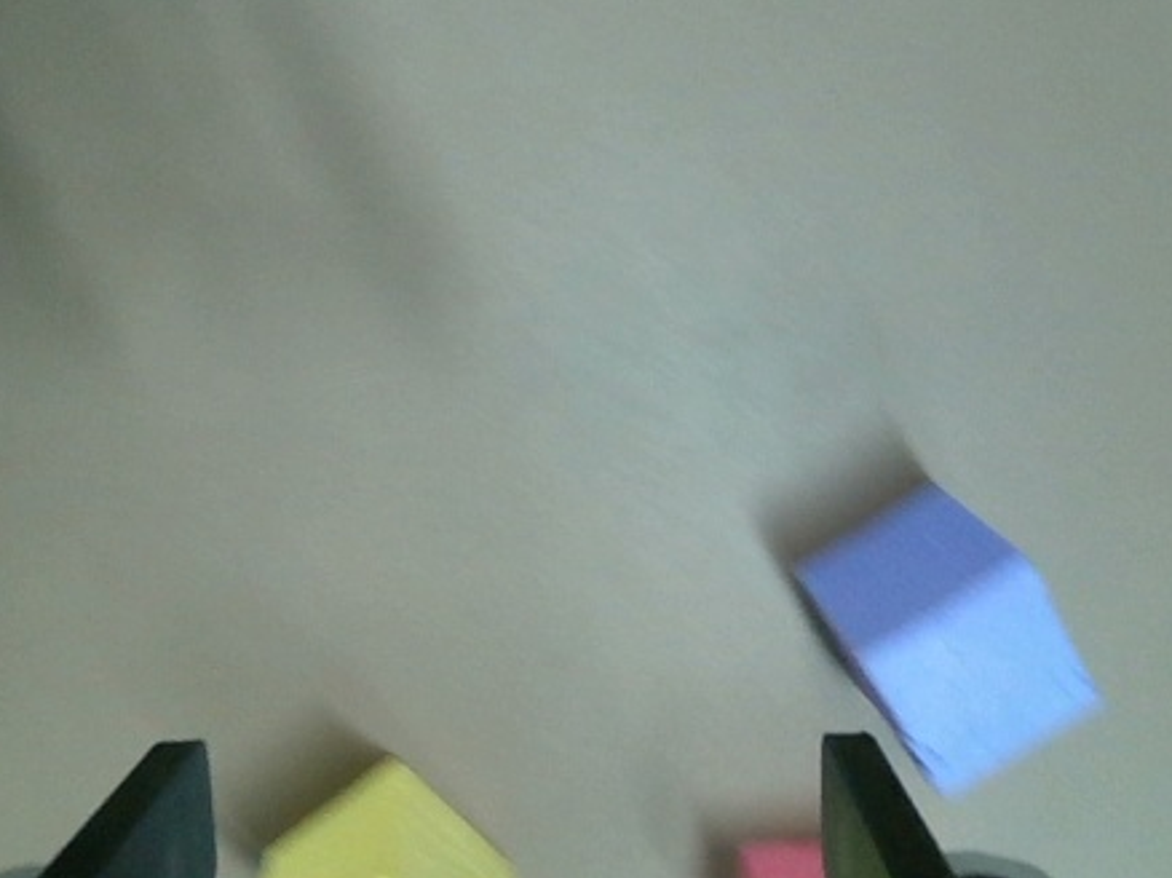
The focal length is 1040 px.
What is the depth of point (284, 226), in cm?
30.3
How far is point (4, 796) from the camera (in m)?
0.341
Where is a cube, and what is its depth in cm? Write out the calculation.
Position in the image: (945, 627)
Opposite edges: (879, 517), (1026, 753)
Apparent size = sqrt((1026 - 879)^2 + (753 - 517)^2) = 278 px
True size ≈ 8.7 cm
Depth = focal length * true size / apparent size = 1040 * 8.7 / 278 = 32.5 cm
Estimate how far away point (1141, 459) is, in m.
0.371
